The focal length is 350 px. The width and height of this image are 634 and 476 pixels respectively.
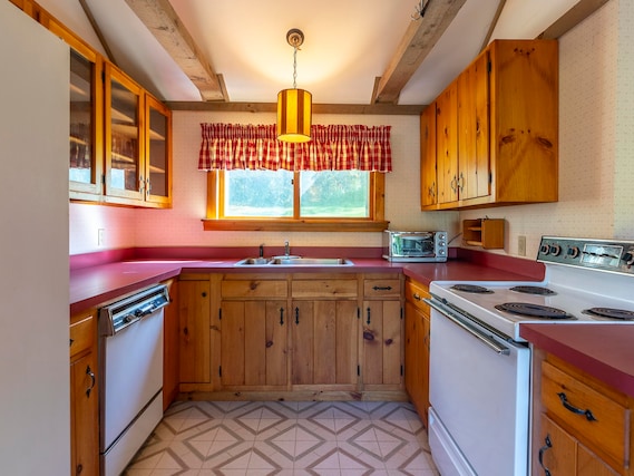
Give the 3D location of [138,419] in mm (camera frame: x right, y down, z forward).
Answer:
(-917, 935, 1778)

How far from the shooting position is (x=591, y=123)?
1.56 metres

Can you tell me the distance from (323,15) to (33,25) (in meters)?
1.90

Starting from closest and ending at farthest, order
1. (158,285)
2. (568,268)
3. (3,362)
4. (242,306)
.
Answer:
(3,362) < (568,268) < (158,285) < (242,306)

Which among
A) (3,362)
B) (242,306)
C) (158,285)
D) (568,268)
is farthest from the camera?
(242,306)

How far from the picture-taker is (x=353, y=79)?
276 centimetres

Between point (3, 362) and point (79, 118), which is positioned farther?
point (79, 118)

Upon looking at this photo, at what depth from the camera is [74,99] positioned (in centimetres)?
168

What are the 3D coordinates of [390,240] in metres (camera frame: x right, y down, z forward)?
(0.57, 0.02, 2.67)

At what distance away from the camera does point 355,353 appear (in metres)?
2.37

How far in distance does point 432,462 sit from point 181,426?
1460mm

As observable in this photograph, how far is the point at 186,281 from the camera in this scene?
7.70 ft

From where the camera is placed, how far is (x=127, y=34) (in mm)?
2375

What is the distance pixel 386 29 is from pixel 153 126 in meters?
1.84

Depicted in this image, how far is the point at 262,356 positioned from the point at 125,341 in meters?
0.96

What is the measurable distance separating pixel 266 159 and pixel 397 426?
213 centimetres

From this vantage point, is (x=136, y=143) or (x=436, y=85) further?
(x=436, y=85)

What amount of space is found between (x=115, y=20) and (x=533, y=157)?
2.69m

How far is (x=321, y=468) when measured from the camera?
5.71 feet

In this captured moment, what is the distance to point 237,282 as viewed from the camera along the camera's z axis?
2347mm

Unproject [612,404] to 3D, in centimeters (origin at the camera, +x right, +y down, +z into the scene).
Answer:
(64, 36, 76)

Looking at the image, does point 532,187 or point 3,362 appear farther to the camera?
point 532,187

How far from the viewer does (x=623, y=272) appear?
128cm
